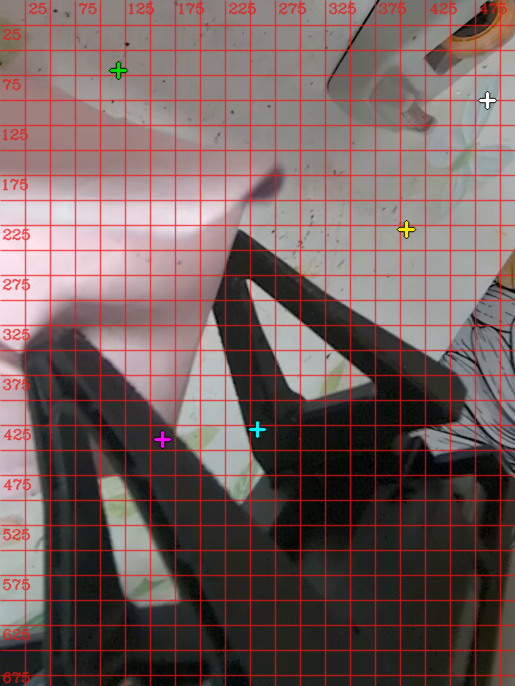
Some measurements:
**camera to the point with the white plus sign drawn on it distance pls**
16.1 inches

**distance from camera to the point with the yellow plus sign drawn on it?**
17.4 inches

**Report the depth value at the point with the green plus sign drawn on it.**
9.0 inches

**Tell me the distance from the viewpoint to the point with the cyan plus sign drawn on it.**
8.0 inches

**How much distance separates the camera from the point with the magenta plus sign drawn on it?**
4.8 inches

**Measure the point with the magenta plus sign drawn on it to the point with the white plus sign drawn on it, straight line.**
15.4 inches

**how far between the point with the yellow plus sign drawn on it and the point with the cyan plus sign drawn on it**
11.2 inches

